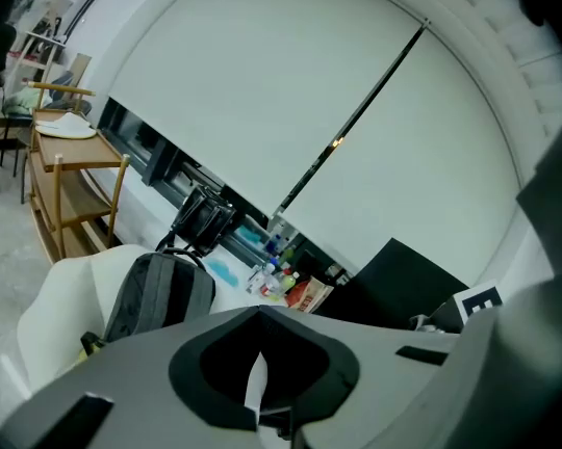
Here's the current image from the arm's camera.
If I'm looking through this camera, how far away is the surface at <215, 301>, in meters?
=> 0.525 meters.
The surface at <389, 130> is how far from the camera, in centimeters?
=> 64.2 centimeters or so.
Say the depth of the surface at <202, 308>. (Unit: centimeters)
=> Its depth is about 37.3 centimeters.
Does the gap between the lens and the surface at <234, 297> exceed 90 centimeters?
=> no
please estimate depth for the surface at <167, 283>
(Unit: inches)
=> It's roughly 13.0 inches from the lens.
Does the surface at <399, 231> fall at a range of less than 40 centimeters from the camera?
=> no
